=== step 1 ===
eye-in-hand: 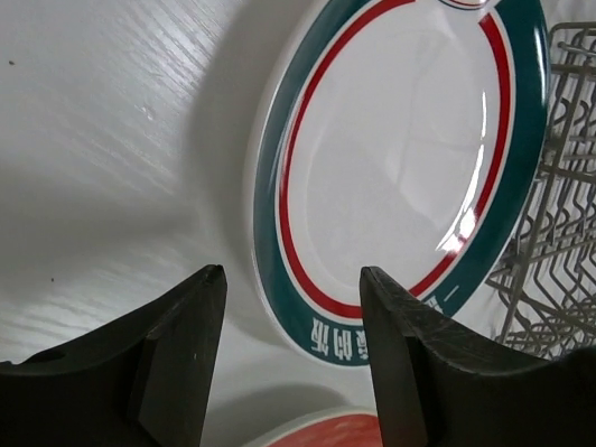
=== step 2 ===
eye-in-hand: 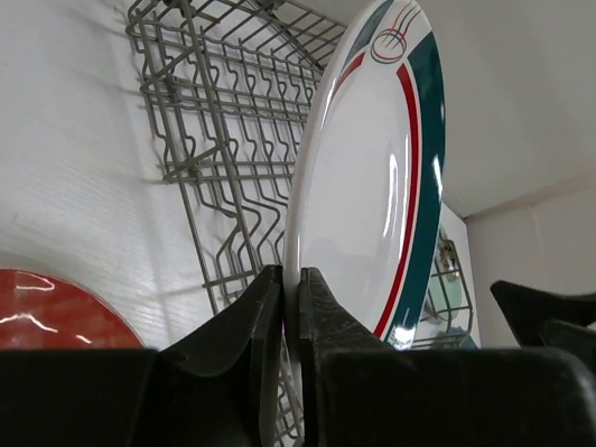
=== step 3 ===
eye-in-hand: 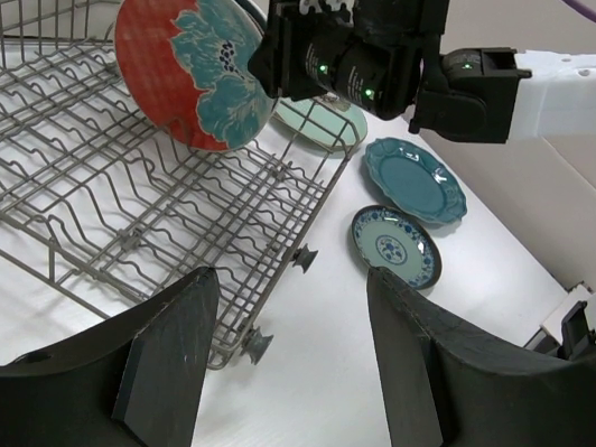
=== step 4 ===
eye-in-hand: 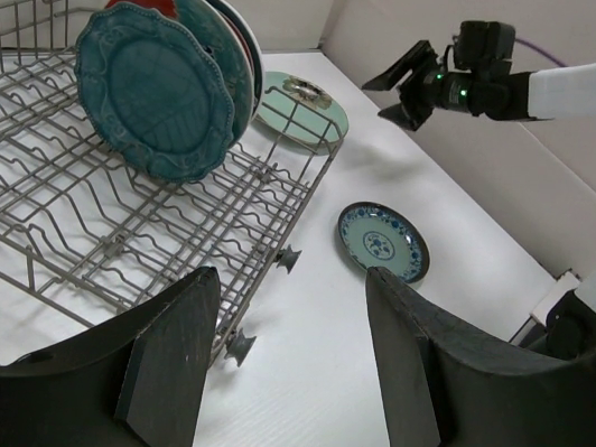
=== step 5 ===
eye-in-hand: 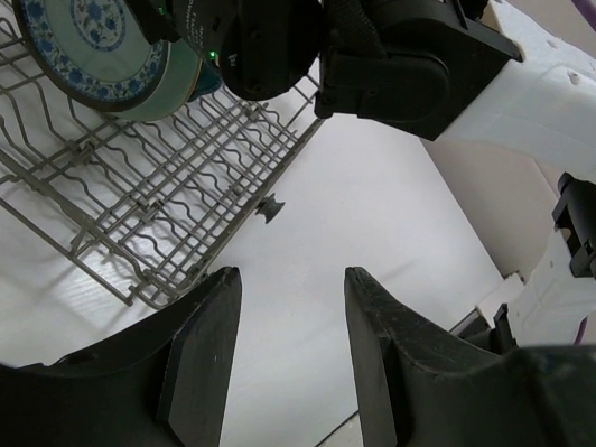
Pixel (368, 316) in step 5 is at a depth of 10 cm.
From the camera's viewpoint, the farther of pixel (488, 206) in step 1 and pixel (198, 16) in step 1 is pixel (488, 206) in step 1.
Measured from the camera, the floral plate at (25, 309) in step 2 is 27 cm away.
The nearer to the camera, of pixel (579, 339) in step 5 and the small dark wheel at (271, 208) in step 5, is the small dark wheel at (271, 208) in step 5.
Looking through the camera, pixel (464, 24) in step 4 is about 58 cm away.
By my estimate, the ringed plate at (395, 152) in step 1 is 21 cm from the camera.
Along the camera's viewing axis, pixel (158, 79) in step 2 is 40 cm out.
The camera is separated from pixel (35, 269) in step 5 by 36 cm.
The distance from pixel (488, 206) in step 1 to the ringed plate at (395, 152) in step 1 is 9 cm.
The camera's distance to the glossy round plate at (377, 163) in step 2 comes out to 22 cm.
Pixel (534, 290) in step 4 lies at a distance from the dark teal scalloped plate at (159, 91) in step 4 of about 66 cm.
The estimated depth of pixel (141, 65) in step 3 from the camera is 56 cm.
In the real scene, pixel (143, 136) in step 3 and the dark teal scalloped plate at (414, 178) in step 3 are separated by 46 cm, point to point.
